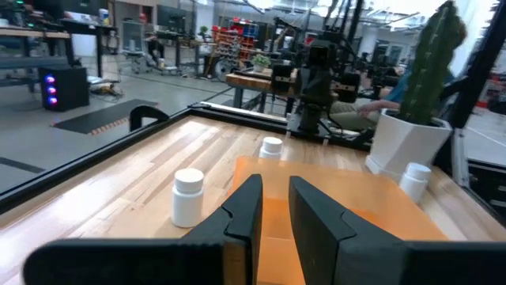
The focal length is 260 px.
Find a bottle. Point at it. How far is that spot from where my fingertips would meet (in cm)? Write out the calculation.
Where the fingertips would meet: at (278, 189), depth ≈ 11.0 cm
Bottle: at (188, 177), depth ≈ 32.2 cm
Forward = object depth − fingertip depth = 32.2 − 11.0 = 21.2 cm
Right of the fingertips ≈ -9.4 cm
Down from the fingertips ≈ 2.2 cm
Total distance = √(forward² + right² + down²) = √(21.2² + (-9.4)² + 2.2²) = 23.3 cm
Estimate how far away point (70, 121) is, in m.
2.877
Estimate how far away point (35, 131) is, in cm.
253.4
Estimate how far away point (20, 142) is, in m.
2.285
